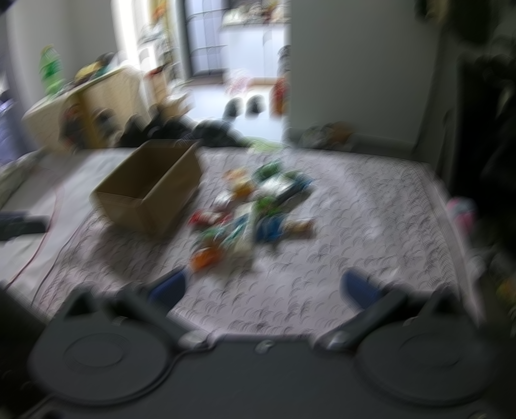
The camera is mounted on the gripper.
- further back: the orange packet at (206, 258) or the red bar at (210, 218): The red bar.
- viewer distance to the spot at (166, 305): 100 millimeters.
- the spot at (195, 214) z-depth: 452 millimeters.
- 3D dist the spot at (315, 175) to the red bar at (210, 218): 255 millimeters.
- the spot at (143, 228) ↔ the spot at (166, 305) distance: 339 millimeters.
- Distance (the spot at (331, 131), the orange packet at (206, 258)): 1212 millimeters.
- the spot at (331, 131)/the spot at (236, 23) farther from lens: The spot at (236, 23).
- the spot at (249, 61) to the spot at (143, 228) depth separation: 1847 millimeters.
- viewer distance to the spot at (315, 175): 538 millimeters.
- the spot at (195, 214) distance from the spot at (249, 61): 2425 millimeters.
